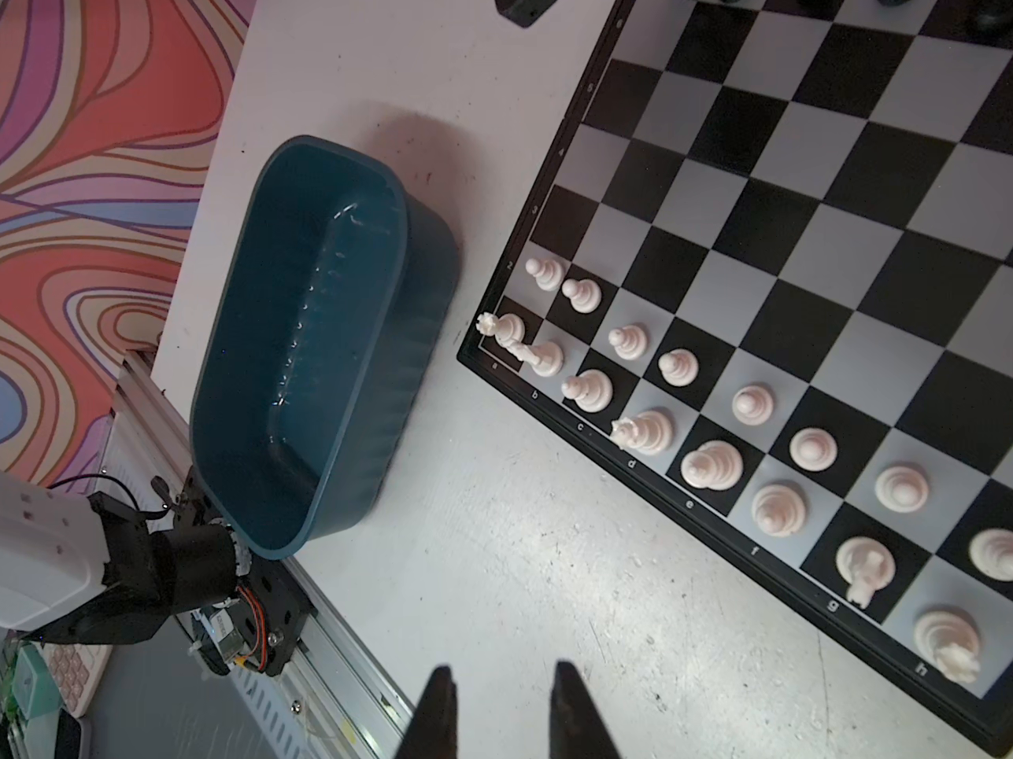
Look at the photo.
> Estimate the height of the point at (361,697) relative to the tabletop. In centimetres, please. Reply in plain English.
Its height is 0.0 cm.
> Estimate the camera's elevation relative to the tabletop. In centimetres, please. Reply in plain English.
The camera is at 27.1 cm.
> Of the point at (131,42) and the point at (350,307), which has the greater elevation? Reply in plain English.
It's the point at (131,42).
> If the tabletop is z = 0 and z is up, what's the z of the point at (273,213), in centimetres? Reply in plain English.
It's 4.9 cm up.
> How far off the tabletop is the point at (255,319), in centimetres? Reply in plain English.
Its height is 3.7 cm.
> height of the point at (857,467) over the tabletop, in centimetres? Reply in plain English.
Its height is 1.8 cm.
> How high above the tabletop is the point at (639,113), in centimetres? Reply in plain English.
It's 1.8 cm up.
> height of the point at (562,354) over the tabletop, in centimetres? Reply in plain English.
Its height is 1.9 cm.
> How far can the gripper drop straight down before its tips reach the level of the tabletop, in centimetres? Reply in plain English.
The drop is 18.9 cm.
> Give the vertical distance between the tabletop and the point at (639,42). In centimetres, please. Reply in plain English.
It's 1.8 cm up.
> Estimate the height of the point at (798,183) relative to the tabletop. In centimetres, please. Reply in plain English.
Its height is 1.8 cm.
